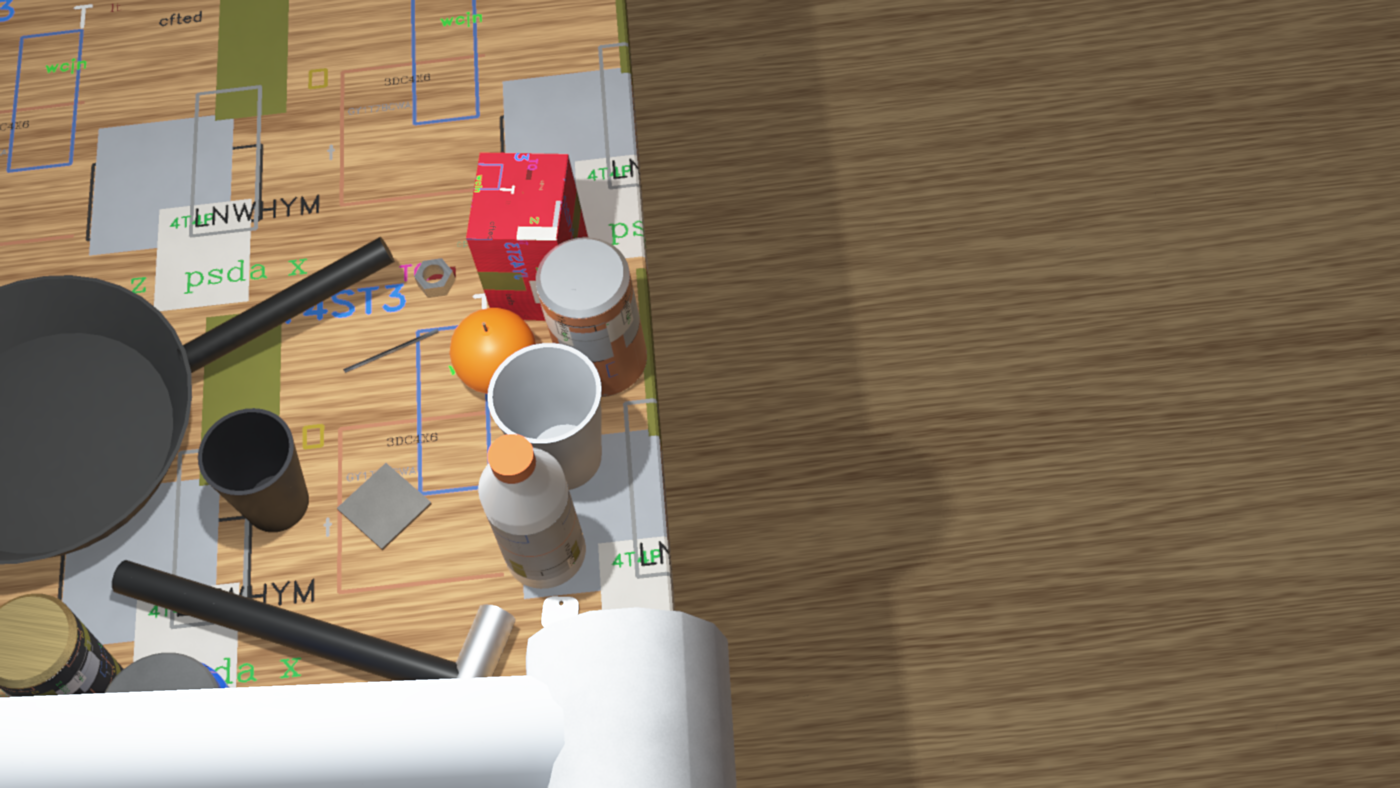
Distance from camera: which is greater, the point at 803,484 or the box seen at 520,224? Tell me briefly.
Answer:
The point at 803,484 is further.
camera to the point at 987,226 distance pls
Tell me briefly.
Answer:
Maybe 2.41 metres.
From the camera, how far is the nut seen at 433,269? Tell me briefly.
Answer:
Around 1.59 metres.
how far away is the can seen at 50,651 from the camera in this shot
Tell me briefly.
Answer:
1.33 metres or so.
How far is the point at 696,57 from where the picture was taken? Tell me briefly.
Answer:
2.57 metres.
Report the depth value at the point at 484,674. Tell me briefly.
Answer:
Somewhere near 1.41 metres.
